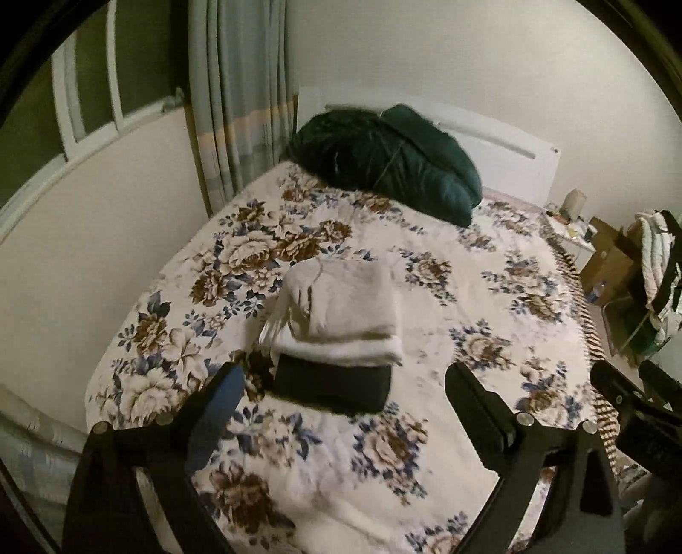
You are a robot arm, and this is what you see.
camera range to the spot at pixel (157, 135)	89.6 cm
viewer distance to the spot at pixel (538, 164)	119.7 cm
depth reading for the spot at pixel (459, 182)	107.0 cm
range to the spot at pixel (287, 117)	164.2 cm
